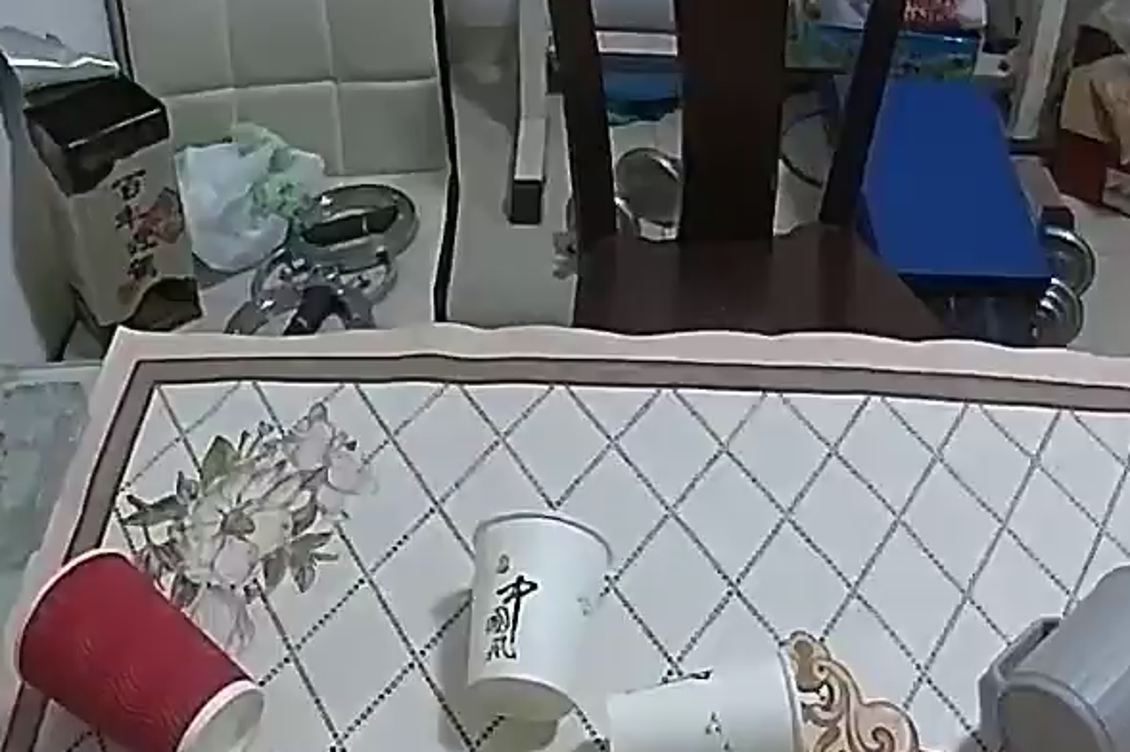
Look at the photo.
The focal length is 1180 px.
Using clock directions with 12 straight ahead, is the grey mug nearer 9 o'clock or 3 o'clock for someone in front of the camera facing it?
9 o'clock

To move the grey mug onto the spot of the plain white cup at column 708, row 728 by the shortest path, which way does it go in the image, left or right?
left

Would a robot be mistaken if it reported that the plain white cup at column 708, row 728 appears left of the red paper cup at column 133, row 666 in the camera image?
yes

